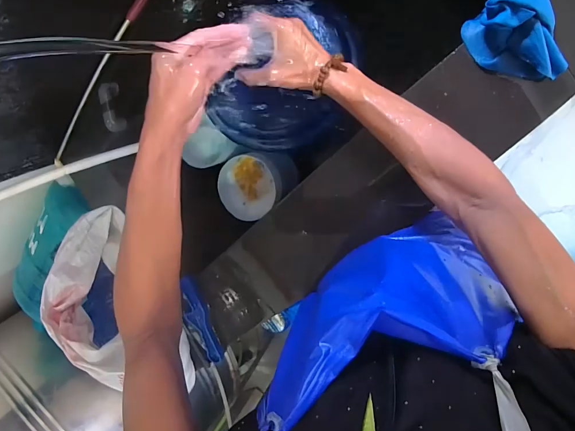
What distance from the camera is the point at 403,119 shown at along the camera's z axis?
348 millimetres

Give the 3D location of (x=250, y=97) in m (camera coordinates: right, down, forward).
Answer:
(-0.047, -0.147, 0.423)

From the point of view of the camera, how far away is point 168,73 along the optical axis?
0.993 ft

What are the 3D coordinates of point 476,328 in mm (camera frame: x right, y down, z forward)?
(133, 80, 216)

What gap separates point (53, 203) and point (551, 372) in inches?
37.73

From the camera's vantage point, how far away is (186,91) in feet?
0.998

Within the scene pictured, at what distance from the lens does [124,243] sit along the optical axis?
346 millimetres

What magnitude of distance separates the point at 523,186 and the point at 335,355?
1278mm

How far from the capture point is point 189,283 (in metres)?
0.655

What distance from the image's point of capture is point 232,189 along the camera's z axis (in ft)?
2.824

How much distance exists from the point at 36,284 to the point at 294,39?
2.788ft

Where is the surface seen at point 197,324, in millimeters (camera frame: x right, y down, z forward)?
(-183, 218, 673)

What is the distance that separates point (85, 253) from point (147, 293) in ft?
1.188

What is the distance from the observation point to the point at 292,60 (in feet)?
1.277

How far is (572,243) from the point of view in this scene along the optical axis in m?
1.089

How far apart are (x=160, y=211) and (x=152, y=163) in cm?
5.1

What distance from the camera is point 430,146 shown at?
1.075 feet
